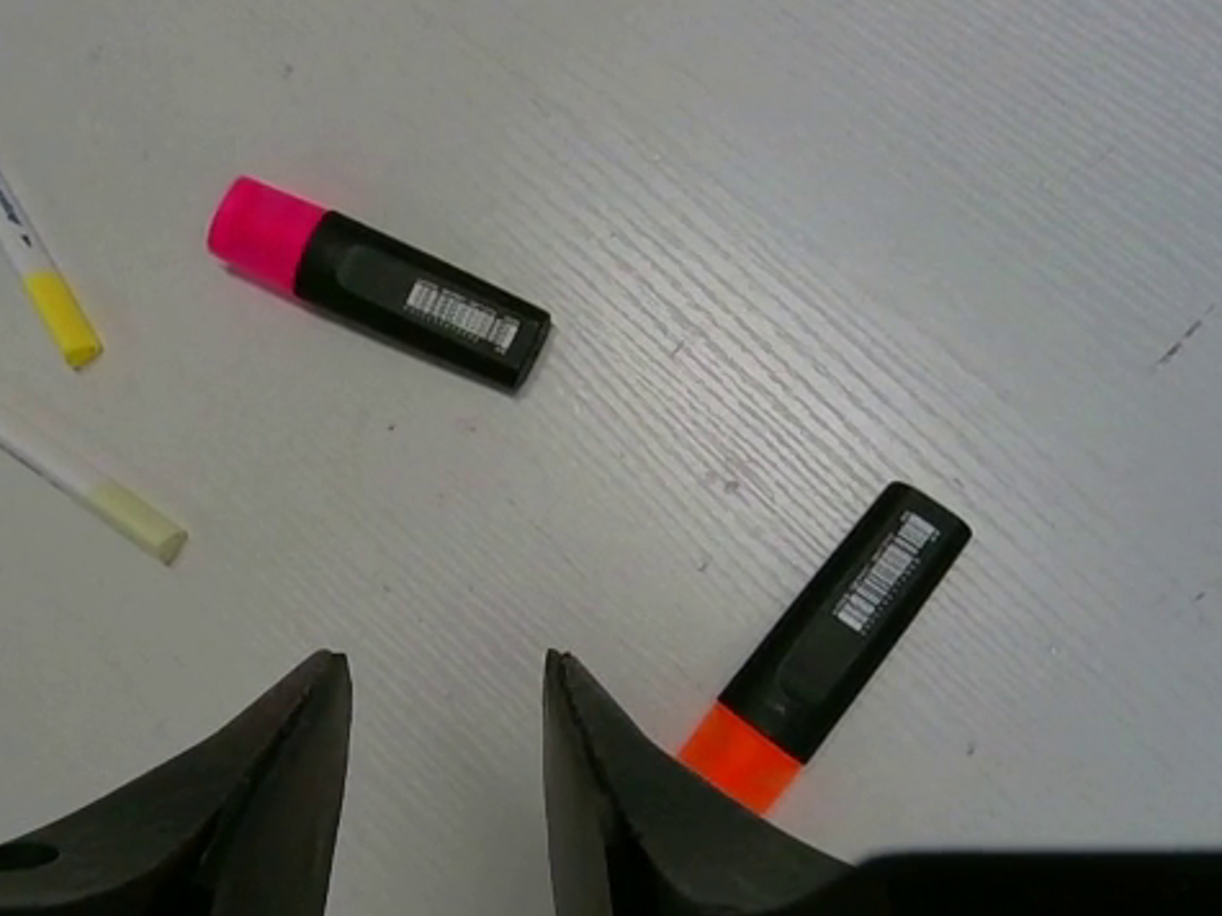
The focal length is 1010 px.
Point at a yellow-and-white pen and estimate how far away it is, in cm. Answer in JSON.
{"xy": [50, 292], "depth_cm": 32.4}
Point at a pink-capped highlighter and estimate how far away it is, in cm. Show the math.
Pixel: (271, 235)
Edge pixels: (359, 324), (397, 240)
Size in the image = √((397 - 359)² + (324 - 240)²) = 92 px
Real size ≈ 2.6 cm
Distance from the camera = focal length × real size / size in the image = 1010 × 2.6 / 92 = 28.5 cm
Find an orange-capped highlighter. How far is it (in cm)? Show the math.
Pixel: (775, 716)
Edge pixels: (784, 613), (869, 676)
Size in the image = √((869 - 784)² + (676 - 613)²) = 106 px
Real size ≈ 2.6 cm
Distance from the camera = focal length × real size / size in the image = 1010 × 2.6 / 106 = 24.8 cm
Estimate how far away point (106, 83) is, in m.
0.328
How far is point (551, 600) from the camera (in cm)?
28.4
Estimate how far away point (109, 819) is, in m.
0.087
